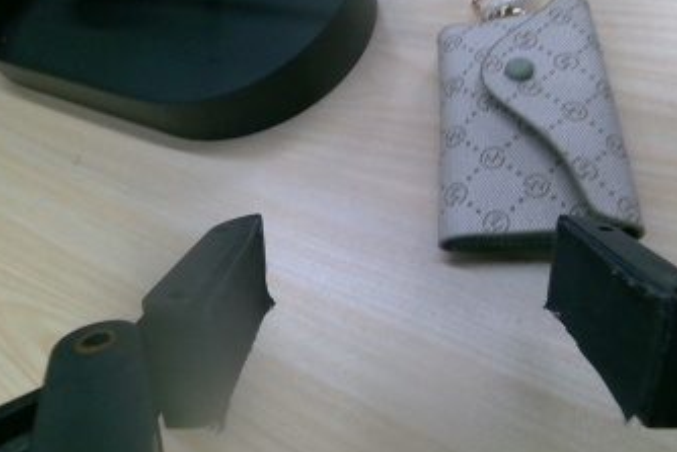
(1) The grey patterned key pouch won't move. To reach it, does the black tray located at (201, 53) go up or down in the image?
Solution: down
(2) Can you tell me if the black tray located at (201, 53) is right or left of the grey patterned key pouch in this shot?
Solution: left
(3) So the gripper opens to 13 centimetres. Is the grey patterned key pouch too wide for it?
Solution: no
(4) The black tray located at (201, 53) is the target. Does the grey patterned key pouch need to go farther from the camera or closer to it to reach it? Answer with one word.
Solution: farther
